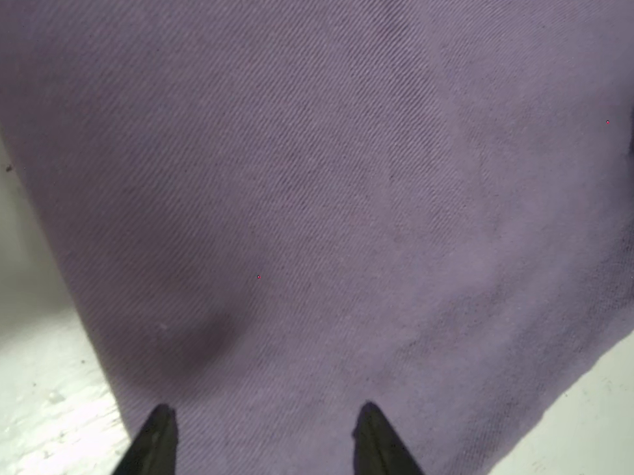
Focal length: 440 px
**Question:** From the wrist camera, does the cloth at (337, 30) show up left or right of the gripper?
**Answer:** right

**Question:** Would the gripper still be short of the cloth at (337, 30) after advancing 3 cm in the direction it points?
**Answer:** Yes

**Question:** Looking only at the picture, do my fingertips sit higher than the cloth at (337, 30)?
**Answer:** No

